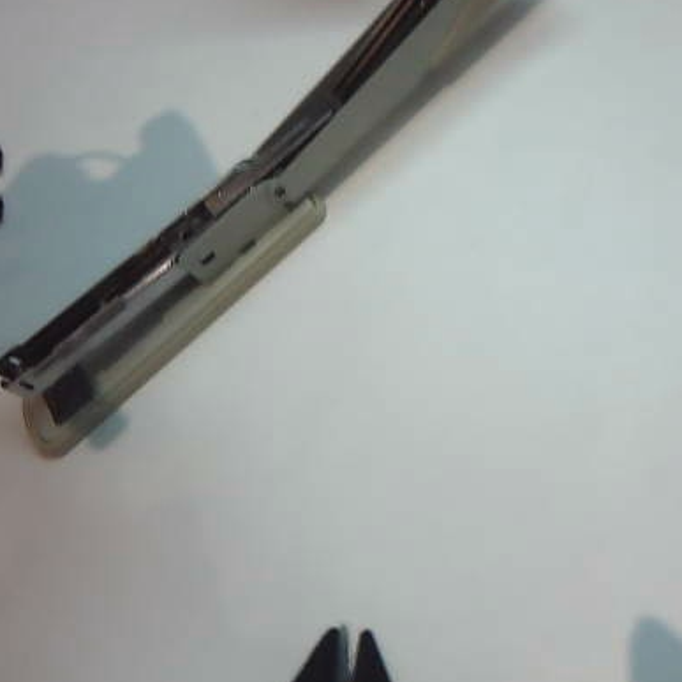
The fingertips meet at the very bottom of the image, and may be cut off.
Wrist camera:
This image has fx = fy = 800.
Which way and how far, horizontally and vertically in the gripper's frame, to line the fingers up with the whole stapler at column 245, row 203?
left by 2.7 in, down by 1.6 in
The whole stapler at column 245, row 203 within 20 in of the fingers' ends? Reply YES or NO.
YES
